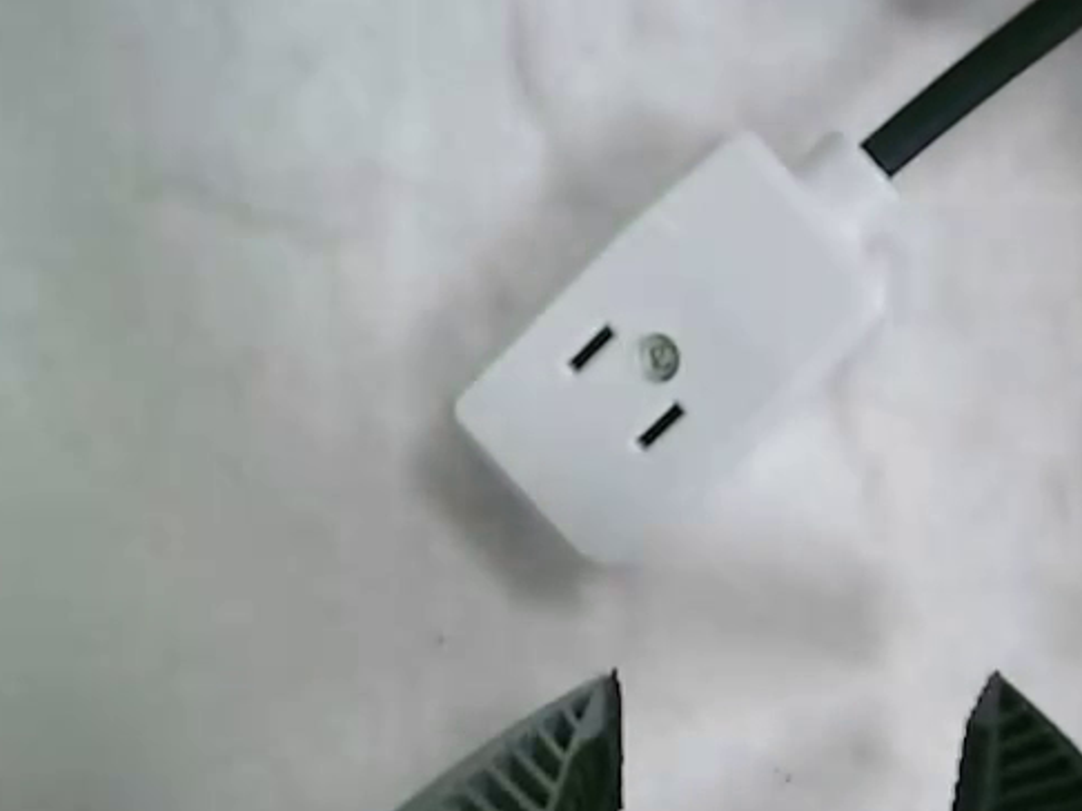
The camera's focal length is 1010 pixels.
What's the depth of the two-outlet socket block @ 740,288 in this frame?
4.0 inches

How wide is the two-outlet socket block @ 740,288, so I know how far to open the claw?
0.9 inches

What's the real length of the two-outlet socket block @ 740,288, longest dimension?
1.9 inches

